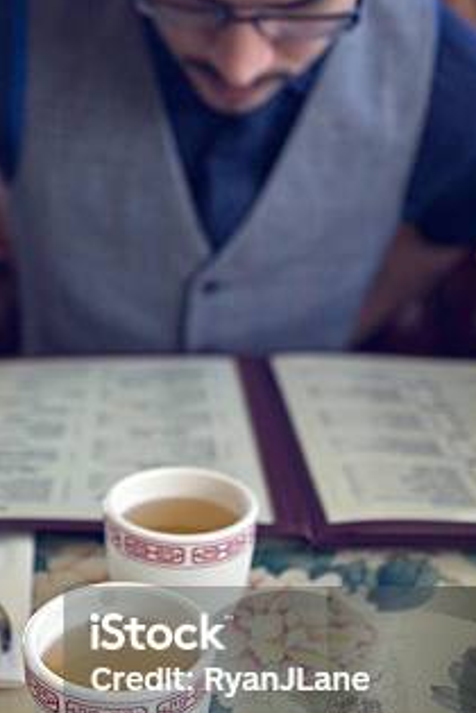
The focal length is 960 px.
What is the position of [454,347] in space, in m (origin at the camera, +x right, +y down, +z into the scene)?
(0.26, -0.01, 1.18)

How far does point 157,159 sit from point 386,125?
0.23 meters

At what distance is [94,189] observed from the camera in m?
0.96

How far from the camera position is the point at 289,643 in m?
0.54

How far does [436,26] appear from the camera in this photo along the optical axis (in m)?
0.95

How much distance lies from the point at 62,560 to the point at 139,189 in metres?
0.44

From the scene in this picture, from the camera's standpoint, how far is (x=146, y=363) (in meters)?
0.89

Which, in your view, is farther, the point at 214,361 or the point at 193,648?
the point at 214,361

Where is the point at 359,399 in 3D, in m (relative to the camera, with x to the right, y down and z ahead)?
(0.10, 0.04, 0.82)

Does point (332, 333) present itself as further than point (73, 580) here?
Yes

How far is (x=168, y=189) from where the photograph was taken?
0.92m

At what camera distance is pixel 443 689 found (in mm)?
510

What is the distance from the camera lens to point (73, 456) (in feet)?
2.30

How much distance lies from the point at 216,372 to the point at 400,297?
0.33 metres

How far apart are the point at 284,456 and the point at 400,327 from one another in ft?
1.59

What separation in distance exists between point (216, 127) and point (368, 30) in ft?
0.54

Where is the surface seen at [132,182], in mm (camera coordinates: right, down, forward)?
(-102, -168, 936)

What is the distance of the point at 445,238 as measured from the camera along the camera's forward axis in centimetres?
108

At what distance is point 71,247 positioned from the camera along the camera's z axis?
0.99 metres

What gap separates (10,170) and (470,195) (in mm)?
476

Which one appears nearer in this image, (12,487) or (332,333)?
(12,487)

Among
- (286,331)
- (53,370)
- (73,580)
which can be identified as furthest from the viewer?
(286,331)

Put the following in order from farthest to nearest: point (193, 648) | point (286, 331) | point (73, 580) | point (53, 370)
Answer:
point (286, 331)
point (53, 370)
point (73, 580)
point (193, 648)
